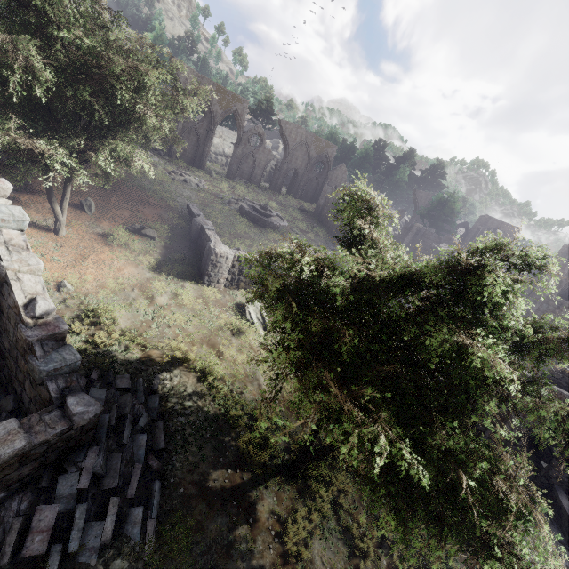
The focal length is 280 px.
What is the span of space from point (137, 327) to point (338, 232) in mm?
30003

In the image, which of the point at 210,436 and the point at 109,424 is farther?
the point at 210,436

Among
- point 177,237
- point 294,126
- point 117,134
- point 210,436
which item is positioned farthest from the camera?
point 294,126

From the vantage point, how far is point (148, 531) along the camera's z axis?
23.7 feet

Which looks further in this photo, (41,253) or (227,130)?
(227,130)

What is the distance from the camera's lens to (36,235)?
13.8 metres

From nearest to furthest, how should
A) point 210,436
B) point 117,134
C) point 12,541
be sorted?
point 12,541, point 210,436, point 117,134

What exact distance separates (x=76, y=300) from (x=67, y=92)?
7.92 m

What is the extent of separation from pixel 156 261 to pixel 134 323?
5.02m

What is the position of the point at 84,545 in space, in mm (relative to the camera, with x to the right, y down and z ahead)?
(-4590, 6001, 6543)

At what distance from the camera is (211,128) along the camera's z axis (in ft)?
115

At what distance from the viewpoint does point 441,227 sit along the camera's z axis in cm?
4169

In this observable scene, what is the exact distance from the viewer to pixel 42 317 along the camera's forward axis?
7.31 meters

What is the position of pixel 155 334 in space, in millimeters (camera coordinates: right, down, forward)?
(-5737, 2228, 12617)

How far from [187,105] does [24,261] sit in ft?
37.8

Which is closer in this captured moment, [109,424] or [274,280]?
[274,280]

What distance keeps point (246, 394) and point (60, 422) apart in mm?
6801

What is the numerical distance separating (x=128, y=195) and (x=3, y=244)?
51.6ft

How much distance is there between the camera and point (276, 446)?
35.5 feet

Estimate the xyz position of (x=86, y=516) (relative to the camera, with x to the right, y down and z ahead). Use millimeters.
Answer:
(-4726, 5533, 6797)

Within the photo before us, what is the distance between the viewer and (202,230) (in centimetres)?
1984

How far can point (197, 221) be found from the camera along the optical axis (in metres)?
20.3

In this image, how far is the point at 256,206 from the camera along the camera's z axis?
3066 centimetres
